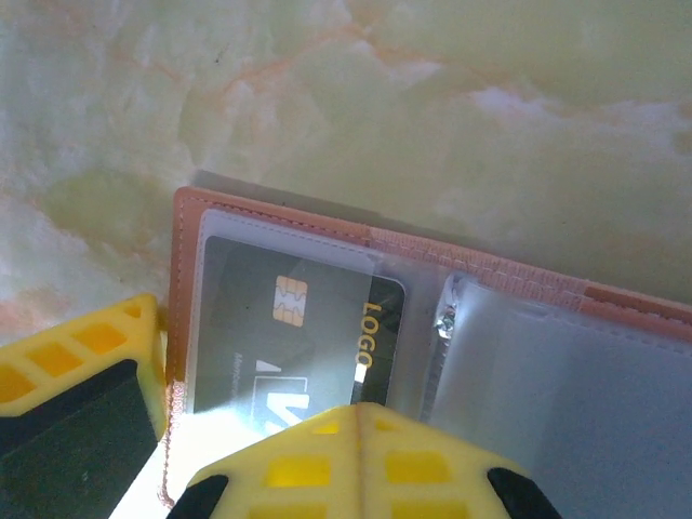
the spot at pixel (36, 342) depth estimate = 94 millimeters
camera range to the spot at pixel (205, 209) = 113 millimeters
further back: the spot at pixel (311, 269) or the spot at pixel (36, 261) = The spot at pixel (36, 261)
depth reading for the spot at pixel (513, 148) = 81 millimeters
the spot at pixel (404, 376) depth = 93 millimeters
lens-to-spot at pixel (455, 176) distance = 86 millimeters
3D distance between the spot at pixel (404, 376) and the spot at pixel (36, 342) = 83 millimeters
